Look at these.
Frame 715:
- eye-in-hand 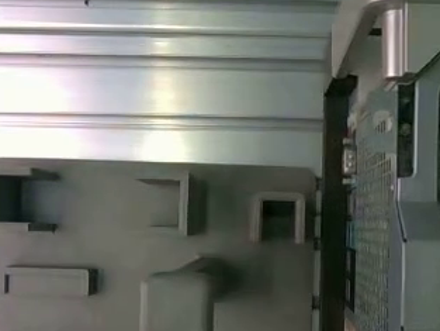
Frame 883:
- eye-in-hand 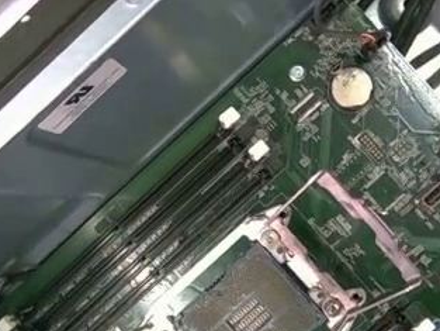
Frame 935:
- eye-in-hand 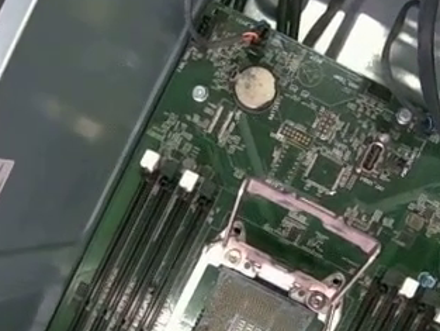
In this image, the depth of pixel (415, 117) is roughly 27 centimetres.
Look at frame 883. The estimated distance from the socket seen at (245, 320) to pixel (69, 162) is 12 centimetres.
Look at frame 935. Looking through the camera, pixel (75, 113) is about 21 centimetres away.
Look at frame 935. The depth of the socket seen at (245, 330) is 27 centimetres.
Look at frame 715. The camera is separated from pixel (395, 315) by 21 centimetres.
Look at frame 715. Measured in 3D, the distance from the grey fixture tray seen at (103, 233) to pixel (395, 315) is 22 centimetres.
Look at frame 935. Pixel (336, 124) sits 28 centimetres from the camera.
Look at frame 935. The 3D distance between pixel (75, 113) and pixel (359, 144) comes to 14 centimetres.
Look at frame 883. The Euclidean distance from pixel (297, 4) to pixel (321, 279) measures 13 centimetres.
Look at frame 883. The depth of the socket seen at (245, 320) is 27 centimetres.
